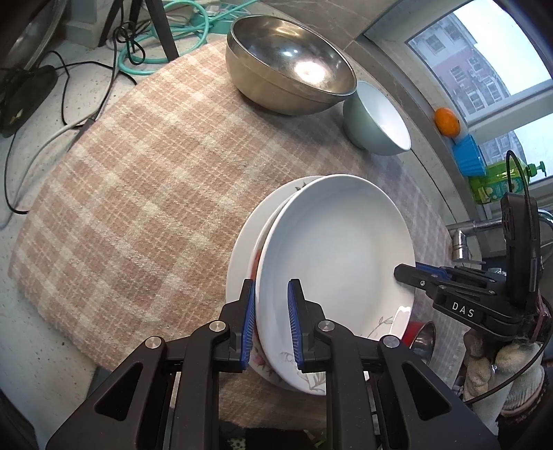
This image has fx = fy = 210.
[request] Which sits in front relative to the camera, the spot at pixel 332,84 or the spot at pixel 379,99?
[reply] Closer: the spot at pixel 332,84
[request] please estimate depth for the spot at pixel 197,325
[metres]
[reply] It's roughly 0.151 meters from the lens.
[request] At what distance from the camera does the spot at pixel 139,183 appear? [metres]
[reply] Estimated at 0.150 meters.
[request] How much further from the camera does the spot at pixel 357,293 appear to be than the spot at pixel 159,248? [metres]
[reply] The gap is 0.030 meters.
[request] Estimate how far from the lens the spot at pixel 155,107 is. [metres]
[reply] Somewhere near 0.160 meters.
